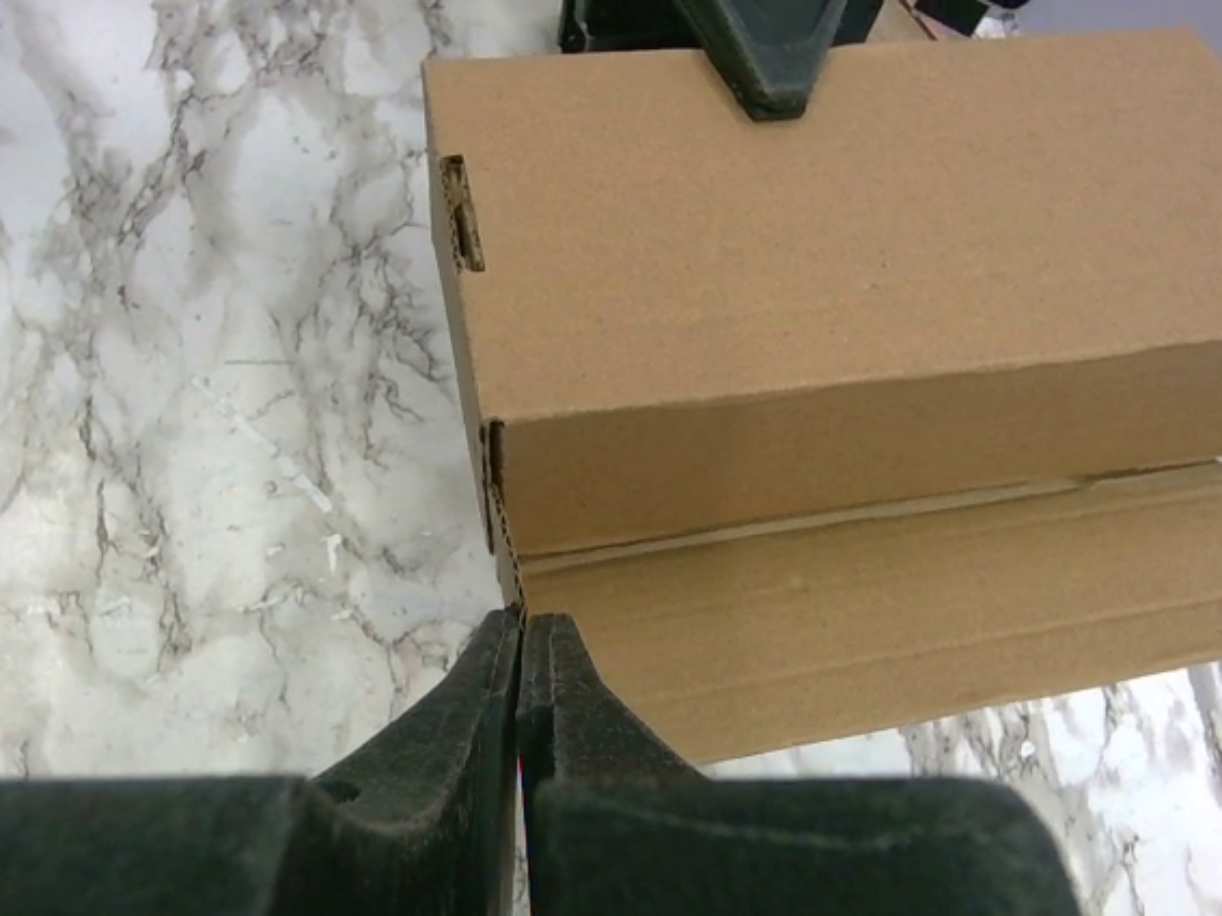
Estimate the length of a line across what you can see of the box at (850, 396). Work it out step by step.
Physical size ≈ 14.5 cm
Edges: (836, 51), (864, 729)
Apparent size = √((864 - 836)² + (729 - 51)²) = 679 px
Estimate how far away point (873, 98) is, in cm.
17.7
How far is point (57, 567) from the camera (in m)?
0.355
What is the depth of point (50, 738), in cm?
33.4
